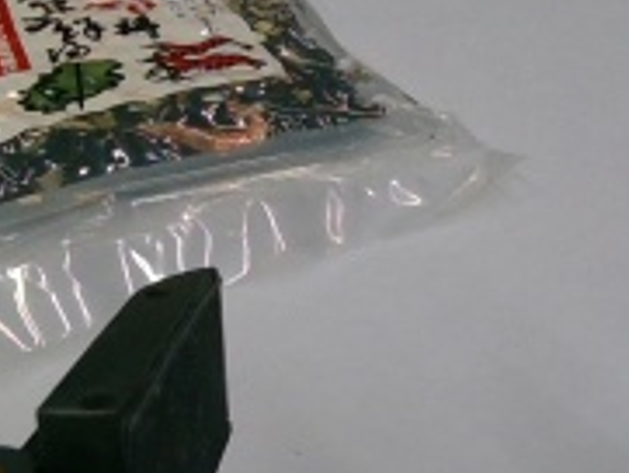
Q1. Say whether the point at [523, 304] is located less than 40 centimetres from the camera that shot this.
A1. Yes

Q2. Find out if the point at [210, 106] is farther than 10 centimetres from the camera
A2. Yes

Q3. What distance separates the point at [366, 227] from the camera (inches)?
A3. 8.9 inches

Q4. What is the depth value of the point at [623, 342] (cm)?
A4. 19.0 centimetres

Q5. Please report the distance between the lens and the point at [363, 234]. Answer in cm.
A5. 22.4 centimetres

